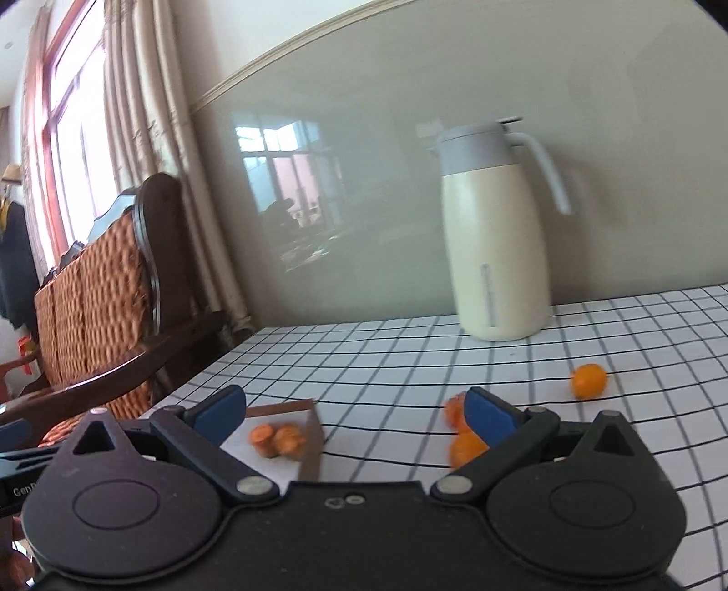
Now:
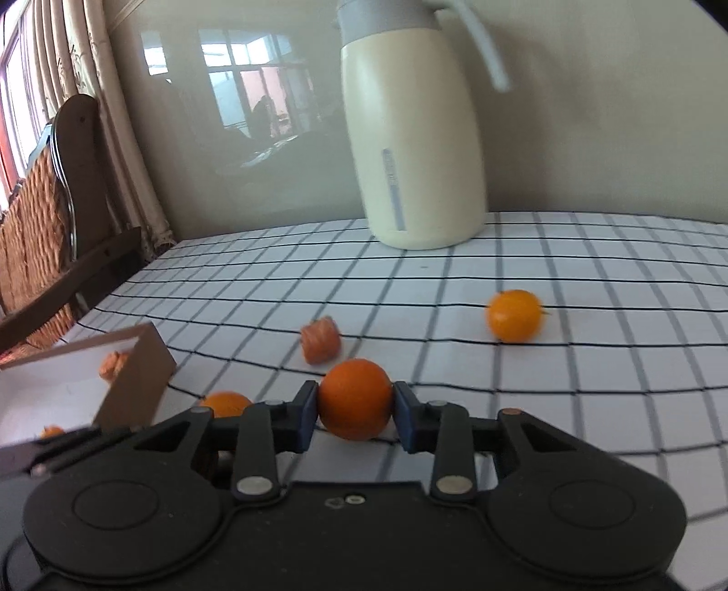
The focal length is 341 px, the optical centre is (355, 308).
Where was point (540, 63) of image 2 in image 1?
[583, 177]
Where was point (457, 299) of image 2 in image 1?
[543, 375]
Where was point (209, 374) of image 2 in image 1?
[363, 442]
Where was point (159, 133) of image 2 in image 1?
[243, 223]
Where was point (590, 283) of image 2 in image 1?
[631, 353]
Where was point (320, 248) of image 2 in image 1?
[420, 341]
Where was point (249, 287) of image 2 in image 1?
[367, 373]
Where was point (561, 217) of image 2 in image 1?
[603, 304]
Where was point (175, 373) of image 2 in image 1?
[327, 443]
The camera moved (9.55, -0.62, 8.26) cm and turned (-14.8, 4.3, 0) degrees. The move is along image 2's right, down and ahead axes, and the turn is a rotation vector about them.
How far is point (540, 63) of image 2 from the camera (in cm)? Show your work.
Match in image 1: (583, 177)
Lens distortion: too large to triangulate
Estimated depth ≈ 27.4 cm
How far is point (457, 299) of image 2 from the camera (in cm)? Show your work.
Match in image 1: (543, 375)
Lens distortion: too large to triangulate
Estimated depth ≈ 25.0 cm
